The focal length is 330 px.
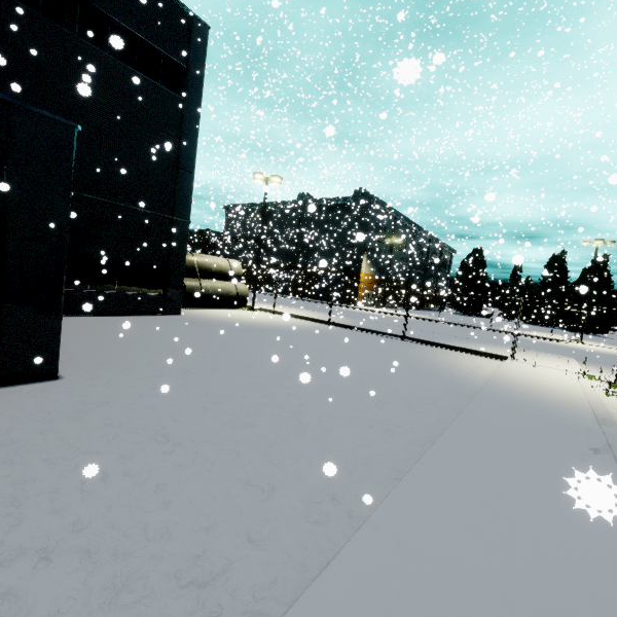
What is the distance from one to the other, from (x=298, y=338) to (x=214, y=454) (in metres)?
10.5

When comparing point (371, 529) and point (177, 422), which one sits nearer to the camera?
point (371, 529)

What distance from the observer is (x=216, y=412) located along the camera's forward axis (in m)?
6.02

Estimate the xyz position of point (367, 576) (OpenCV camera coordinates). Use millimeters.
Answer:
(495, 2260, 2836)

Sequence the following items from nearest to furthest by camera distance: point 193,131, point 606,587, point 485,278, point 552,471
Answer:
point 606,587 < point 552,471 < point 193,131 < point 485,278

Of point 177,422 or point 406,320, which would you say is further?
point 406,320

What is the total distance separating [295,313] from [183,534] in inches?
891

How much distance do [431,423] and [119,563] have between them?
583cm

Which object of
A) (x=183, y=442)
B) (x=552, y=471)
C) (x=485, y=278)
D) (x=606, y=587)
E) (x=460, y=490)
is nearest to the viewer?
(x=606, y=587)

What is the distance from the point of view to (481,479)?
4631mm

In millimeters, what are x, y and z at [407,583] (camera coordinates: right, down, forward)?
(825, 2297, 2818)

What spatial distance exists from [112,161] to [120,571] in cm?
1594

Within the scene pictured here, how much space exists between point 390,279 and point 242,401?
2030 inches

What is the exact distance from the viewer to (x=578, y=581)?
3101mm

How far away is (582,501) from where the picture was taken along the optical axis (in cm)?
120

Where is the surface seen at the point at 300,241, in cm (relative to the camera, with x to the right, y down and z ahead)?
(-134, -1108, 5371)

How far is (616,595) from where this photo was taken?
3004 mm

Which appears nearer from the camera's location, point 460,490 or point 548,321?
point 460,490

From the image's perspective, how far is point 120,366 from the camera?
26.1 feet

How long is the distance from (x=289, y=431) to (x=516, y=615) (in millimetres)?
3591

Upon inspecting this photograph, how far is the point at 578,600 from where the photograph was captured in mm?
2892

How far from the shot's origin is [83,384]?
657cm

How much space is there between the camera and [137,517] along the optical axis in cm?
332
